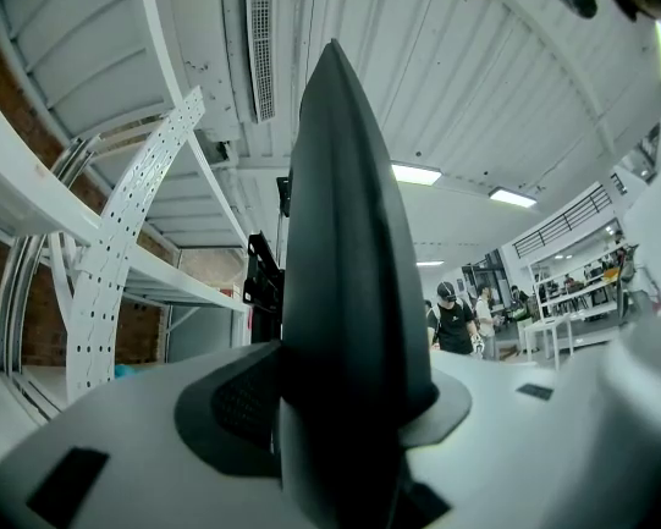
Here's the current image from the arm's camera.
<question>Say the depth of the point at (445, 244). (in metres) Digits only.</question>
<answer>3.937</answer>
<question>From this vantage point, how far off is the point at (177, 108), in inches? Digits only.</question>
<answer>11.8</answer>
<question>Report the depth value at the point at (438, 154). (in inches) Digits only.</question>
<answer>64.4</answer>
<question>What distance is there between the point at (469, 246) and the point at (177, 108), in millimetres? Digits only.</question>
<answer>5545</answer>
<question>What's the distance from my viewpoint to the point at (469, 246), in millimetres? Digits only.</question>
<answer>4141</answer>
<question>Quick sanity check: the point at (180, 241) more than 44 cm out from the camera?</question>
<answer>Yes.</answer>
